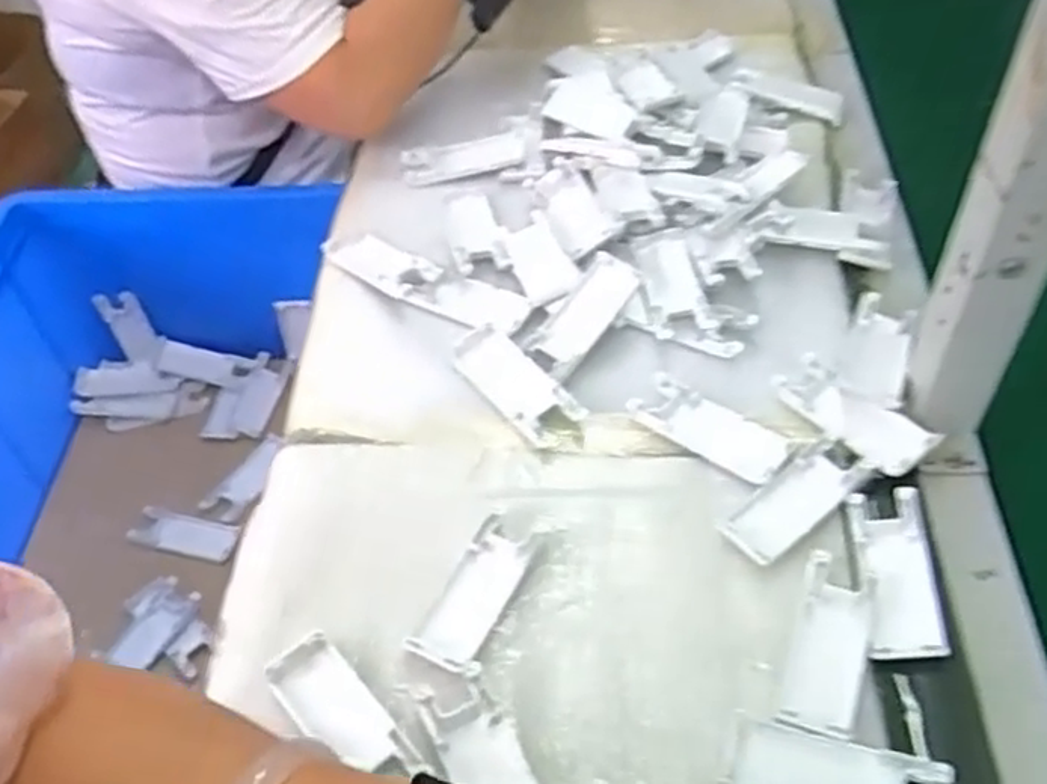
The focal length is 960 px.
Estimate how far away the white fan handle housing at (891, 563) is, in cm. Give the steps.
Edge pixels: (896, 487), (924, 658)
True span: about 10.0 cm
Span in pixels = sqrt((924 - 896)^2 + (658 - 487)^2) = 173 px
Distance from the camera = focal length * true span / span in pixels = 960 * 10.0 / 173 = 55.5 cm
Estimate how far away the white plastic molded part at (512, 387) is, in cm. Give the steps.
Edge pixels: (477, 328), (573, 423)
True span: about 9.2 cm
Span in pixels = sqrt((573 - 477)^2 + (423 - 328)^2) = 135 px
Distance from the camera = focal length * true span / span in pixels = 960 * 9.2 / 135 = 65.4 cm
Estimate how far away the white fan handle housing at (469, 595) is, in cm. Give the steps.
Edge pixels: (528, 538), (442, 668)
True span: about 9.0 cm
Span in pixels = sqrt((528 - 442)^2 + (668 - 538)^2) = 156 px
Distance from the camera = focal length * true span / span in pixels = 960 * 9.0 / 156 = 55.4 cm
